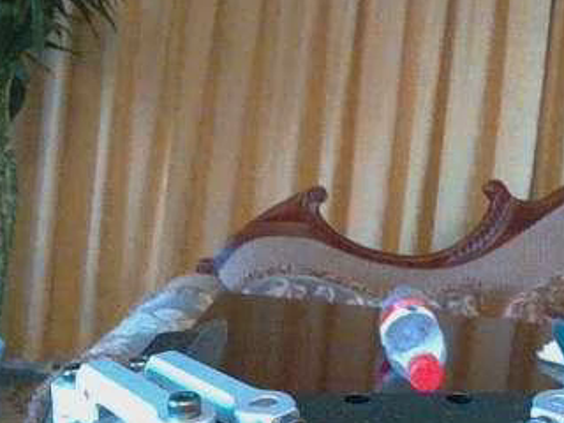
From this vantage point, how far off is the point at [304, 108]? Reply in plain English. The picture puts the point at [304, 108] at a depth of 2.68 metres.
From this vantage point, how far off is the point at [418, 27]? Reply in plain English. The picture puts the point at [418, 27] at a depth of 2.62 metres.
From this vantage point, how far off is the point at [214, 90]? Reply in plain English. The picture puts the point at [214, 90] at a depth of 2.70 metres.
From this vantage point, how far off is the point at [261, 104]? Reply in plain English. The picture puts the point at [261, 104] at a depth of 2.69 metres.
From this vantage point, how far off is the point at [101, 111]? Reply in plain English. The picture puts the point at [101, 111] at a depth of 2.74 metres.
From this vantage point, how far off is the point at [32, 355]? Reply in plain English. The picture puts the point at [32, 355] at a depth of 2.85 metres.
